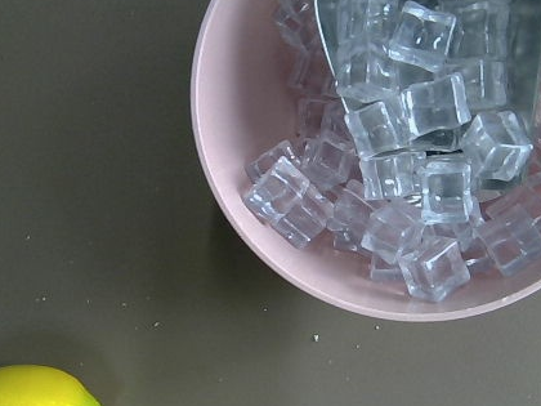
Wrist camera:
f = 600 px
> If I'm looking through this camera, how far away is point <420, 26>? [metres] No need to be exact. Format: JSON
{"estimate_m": 0.27}
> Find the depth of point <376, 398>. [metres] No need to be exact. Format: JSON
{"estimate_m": 0.35}
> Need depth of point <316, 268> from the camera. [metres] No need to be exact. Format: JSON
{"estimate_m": 0.29}
